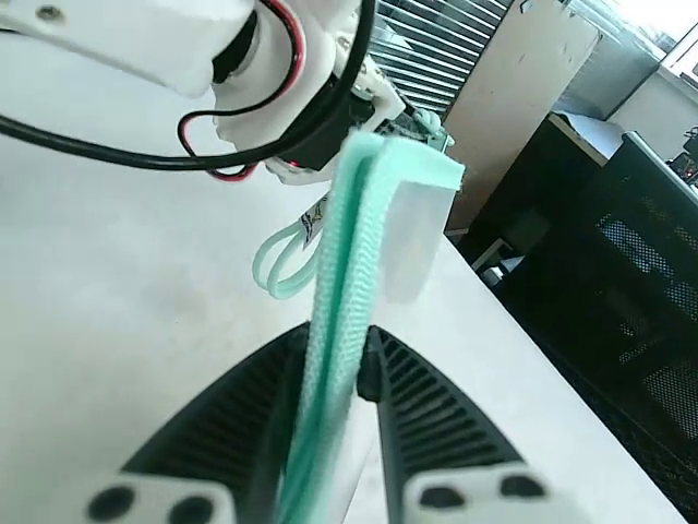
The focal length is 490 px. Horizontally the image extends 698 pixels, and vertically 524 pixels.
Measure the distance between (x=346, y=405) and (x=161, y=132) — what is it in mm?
392

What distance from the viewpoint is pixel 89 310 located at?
0.945ft

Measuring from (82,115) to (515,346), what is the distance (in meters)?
0.439

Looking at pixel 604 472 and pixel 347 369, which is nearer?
pixel 347 369

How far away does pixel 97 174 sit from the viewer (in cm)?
35.4

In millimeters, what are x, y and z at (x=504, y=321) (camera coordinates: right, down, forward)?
(151, 61, 509)

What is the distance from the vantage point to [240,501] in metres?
0.079

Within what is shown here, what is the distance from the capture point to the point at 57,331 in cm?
27.1

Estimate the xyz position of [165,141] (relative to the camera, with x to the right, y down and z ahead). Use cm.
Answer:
(-17.0, -10.6, 43.2)

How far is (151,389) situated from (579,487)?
346mm

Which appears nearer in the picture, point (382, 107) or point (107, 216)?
point (382, 107)

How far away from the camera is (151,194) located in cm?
36.7

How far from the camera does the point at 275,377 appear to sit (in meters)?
0.106

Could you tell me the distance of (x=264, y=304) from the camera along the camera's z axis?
0.359 metres

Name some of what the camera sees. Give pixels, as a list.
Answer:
- pouch (351, 251)

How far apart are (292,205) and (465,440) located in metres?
0.382

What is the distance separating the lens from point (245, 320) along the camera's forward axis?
0.340m
